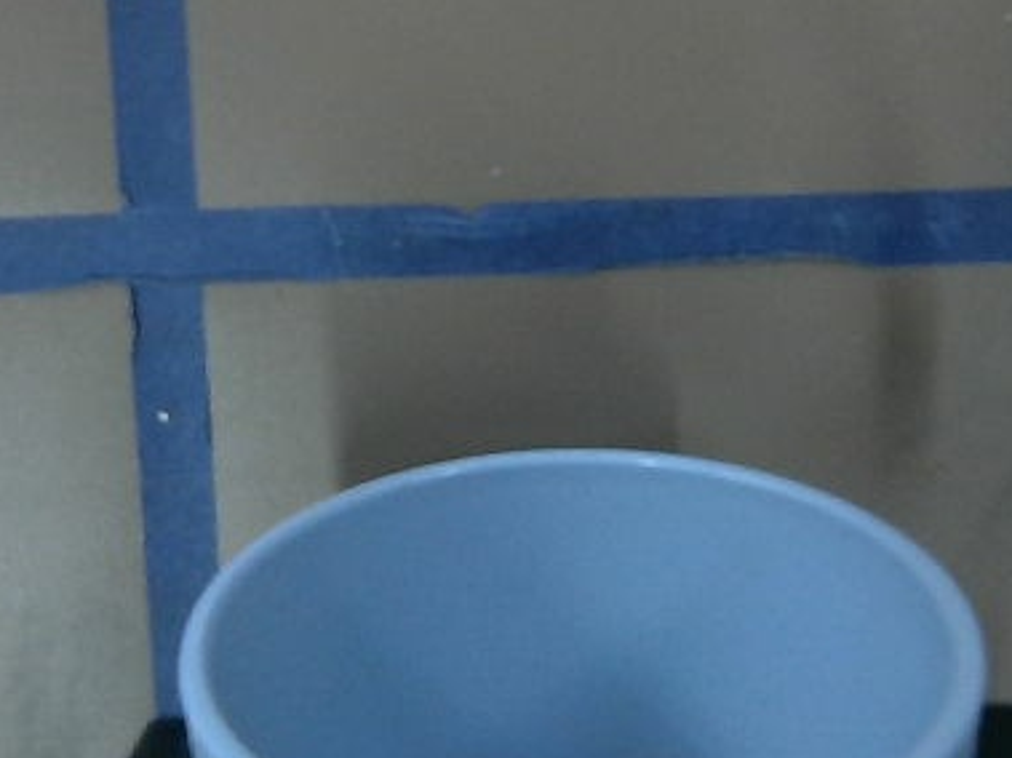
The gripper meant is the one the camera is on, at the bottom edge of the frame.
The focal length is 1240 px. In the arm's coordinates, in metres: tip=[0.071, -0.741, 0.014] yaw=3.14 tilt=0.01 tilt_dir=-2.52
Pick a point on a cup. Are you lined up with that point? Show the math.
Cup: at (570, 687)
Where the gripper would land: (586, 738)
Offset right in the picture ~ -0.002 m
Offset up in the picture ~ 0.011 m
Picture right, in the arm's axes = (cos(yaw), sin(yaw)) = (cos(3.14), sin(3.14)) = (-1.000, 0.002)
Picture up, in the arm's axes = (-sin(yaw), cos(yaw)) = (-0.002, -1.000)
Move = offset right * picture right + offset up * picture up = -0.002 * (-1.000, 0.002) + 0.011 * (-0.002, -1.000) = (0.002, -0.011) m
Goal = tip + move = (0.071, -0.741) + (0.002, -0.011) = (0.073, -0.752) m
Distance to move = sqrt(0.002**2 + (-0.011)**2) = 0.011 m
Lined up (within 0.02 m)? 0.011 < 0.02, so yes
